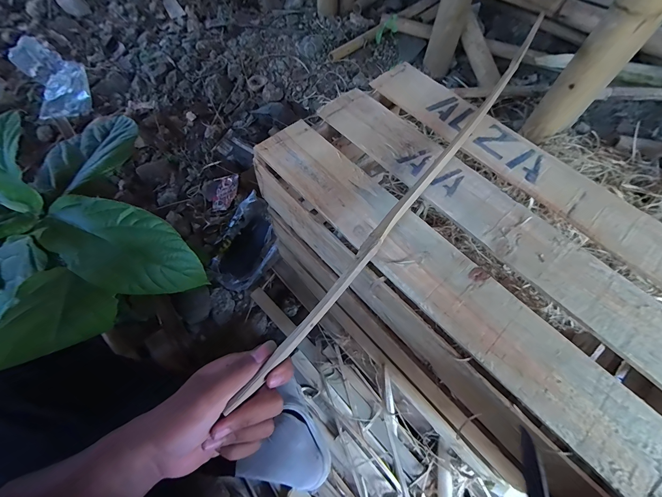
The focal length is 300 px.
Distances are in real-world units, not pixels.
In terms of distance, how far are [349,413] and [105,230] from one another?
21.38 inches

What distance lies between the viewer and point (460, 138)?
1.380ft

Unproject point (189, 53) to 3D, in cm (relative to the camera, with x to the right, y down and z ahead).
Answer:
(-49.5, -68.3, 103.7)

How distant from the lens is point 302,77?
41.08 inches

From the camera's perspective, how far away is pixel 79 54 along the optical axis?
1051mm

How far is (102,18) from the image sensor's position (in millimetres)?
1117

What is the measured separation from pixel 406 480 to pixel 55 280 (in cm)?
67.7

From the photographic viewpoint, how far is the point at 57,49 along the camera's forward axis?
3.443 ft

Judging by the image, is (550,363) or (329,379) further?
(329,379)

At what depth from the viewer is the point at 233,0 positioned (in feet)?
3.727

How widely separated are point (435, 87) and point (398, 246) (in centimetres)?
32.2

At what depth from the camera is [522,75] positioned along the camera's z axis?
42.30 inches

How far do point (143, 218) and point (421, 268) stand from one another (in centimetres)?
38.0

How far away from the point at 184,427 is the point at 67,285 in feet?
1.044

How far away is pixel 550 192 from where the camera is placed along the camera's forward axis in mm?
420

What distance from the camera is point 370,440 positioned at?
23.70 inches

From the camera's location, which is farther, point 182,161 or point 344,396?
point 182,161

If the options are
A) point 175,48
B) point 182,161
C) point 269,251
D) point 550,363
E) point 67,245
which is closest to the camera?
point 550,363

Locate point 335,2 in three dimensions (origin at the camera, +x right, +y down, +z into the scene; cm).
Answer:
(1.7, -95.3, 114.6)

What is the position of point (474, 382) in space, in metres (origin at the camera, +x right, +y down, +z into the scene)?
(0.158, 0.147, 0.324)

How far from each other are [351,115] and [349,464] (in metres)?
0.634

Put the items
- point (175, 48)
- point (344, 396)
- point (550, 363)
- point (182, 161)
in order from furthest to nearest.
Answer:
1. point (175, 48)
2. point (182, 161)
3. point (344, 396)
4. point (550, 363)

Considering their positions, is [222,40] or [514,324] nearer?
[514,324]
